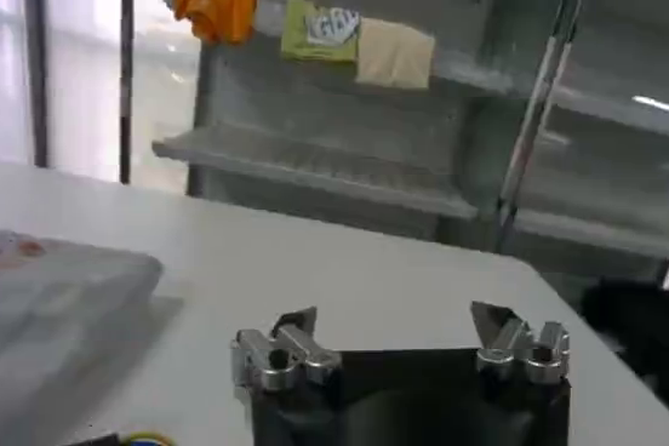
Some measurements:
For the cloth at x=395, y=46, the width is 0.18 m.
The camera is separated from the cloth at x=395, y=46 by 1.01 m.
